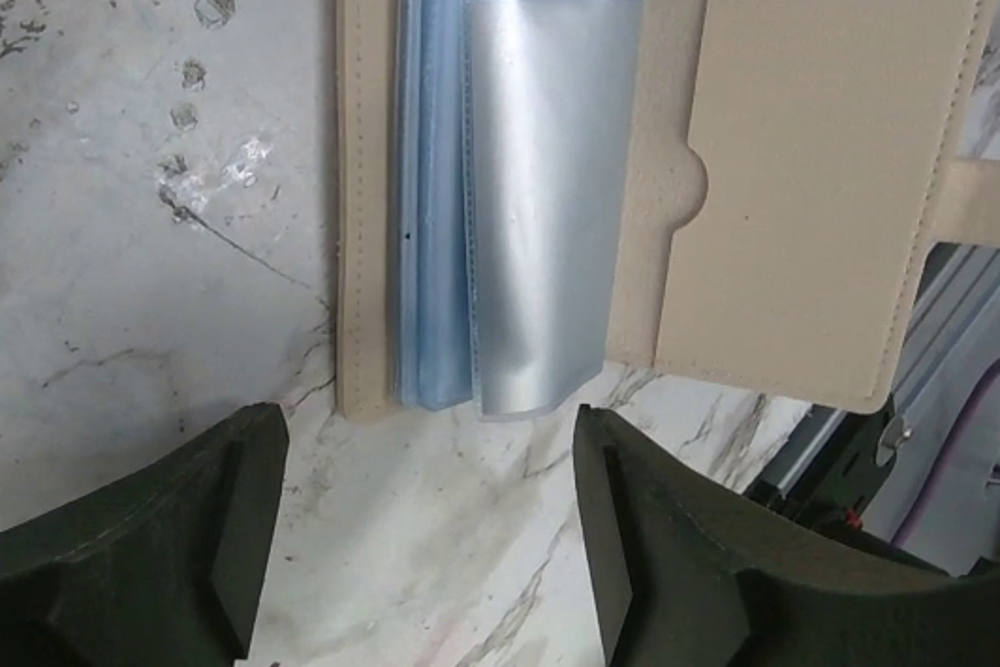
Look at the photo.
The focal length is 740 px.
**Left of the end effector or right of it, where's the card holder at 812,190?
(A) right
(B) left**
A

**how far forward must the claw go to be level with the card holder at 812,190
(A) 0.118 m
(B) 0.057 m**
B

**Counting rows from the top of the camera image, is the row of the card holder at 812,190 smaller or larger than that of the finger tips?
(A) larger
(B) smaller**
B

